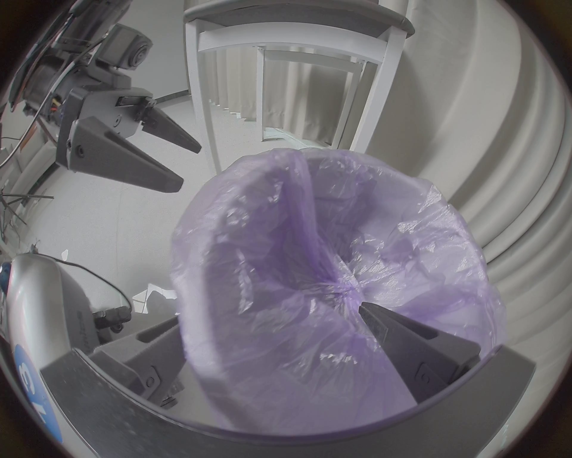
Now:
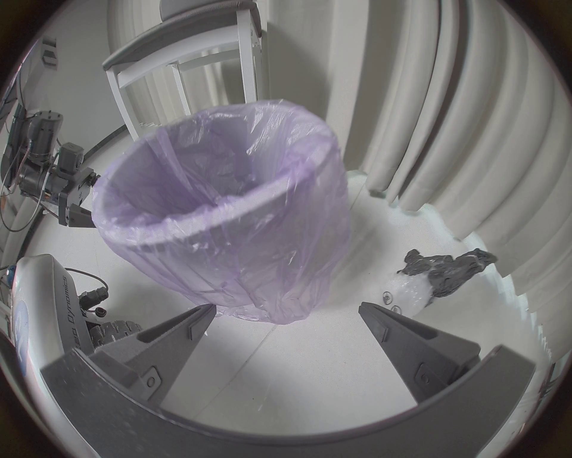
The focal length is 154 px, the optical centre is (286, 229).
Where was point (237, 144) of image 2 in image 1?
[363, 212]
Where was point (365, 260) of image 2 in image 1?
hidden
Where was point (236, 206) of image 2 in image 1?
moved
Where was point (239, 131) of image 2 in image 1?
[376, 200]
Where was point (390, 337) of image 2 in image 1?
on the gripper
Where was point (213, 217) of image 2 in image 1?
moved
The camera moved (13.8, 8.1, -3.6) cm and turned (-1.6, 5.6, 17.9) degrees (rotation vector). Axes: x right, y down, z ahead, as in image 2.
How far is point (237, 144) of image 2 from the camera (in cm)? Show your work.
Same point in image 1: (363, 212)
Lens distortion: too large to triangulate
Depth ~ 21.2 cm
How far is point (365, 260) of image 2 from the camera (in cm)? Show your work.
Same point in image 1: hidden, so can't triangulate
Depth ~ 30.2 cm
